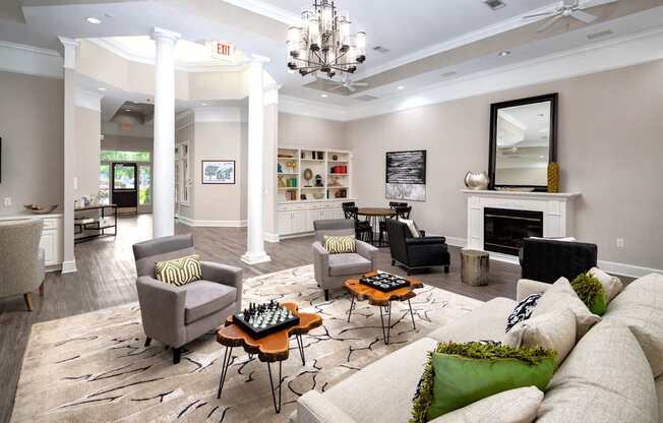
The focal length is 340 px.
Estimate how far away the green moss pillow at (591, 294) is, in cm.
186.5
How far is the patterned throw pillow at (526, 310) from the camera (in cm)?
195.7
